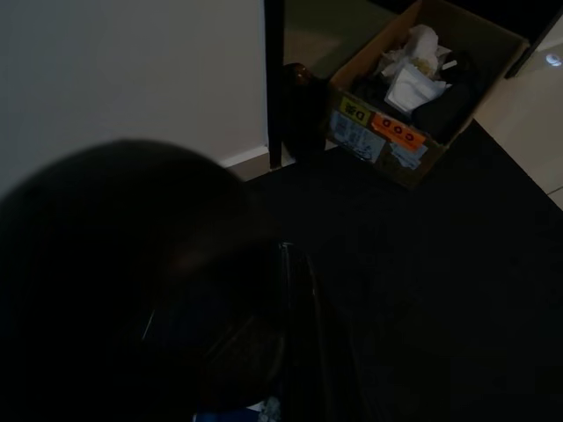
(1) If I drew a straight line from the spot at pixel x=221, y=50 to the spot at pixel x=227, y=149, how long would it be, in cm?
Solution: 23 centimeters.
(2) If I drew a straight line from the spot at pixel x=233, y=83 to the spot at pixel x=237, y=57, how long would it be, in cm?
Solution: 5 centimeters.
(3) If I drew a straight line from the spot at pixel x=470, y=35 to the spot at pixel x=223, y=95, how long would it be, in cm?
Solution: 67 centimeters.
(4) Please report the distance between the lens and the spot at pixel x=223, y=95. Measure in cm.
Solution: 60 centimeters.
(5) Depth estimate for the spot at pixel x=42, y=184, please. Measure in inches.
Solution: 3 inches.
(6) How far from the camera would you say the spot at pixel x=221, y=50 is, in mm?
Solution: 526 millimeters.
